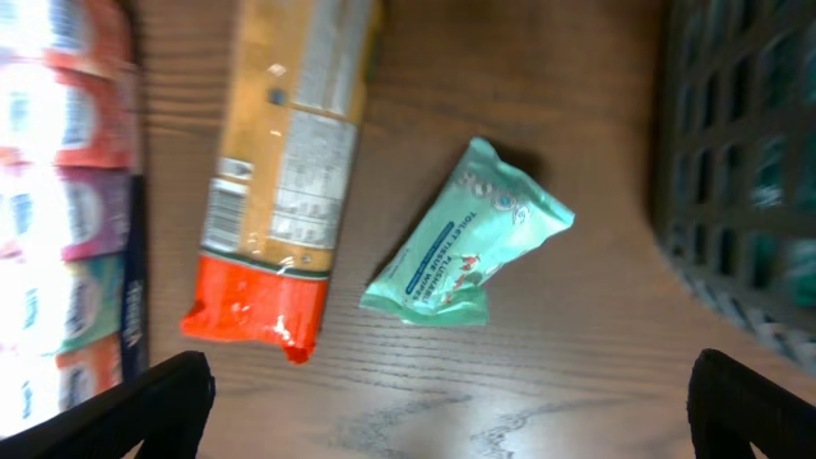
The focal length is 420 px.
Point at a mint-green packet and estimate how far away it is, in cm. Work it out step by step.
Pixel: (494, 216)
Opposite edges: (421, 324), (526, 175)
Size in the image = √((526 - 421)² + (324 - 175)²) = 182 px
Real size ≈ 10.9 cm
Depth = focal length × real size / size in the image = 420 × 10.9 / 182 = 25.2 cm
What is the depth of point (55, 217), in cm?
23.0
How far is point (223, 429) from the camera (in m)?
0.309
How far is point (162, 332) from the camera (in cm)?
30.4
